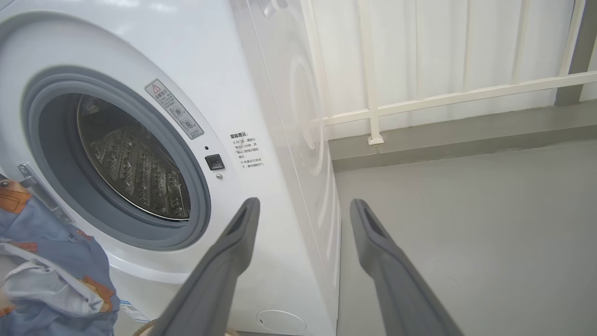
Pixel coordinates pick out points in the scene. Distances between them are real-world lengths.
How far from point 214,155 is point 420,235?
24.26 inches

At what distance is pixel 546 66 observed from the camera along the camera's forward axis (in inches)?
32.58

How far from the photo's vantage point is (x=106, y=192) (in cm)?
45.5

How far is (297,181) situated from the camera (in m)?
0.322

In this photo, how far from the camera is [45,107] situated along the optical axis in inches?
12.30

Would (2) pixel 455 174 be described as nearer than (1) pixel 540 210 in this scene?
No

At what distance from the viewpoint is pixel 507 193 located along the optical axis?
2.274ft

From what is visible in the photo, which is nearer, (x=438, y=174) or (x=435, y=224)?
(x=435, y=224)

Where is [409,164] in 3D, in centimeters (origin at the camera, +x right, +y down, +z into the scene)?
(47.9, -1.4, 97.7)

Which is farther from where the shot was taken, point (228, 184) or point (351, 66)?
point (351, 66)

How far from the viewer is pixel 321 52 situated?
95.6cm

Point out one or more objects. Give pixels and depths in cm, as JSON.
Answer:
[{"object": "white railing", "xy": [419, 95], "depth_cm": 98.9}]

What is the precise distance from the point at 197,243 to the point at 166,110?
0.797 feet

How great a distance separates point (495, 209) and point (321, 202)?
0.563 meters

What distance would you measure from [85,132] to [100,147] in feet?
0.153

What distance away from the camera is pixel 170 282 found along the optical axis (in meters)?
0.450

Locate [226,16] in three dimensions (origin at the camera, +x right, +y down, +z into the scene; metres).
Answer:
(-0.062, -0.134, 0.200)

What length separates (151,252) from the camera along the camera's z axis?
1.460ft
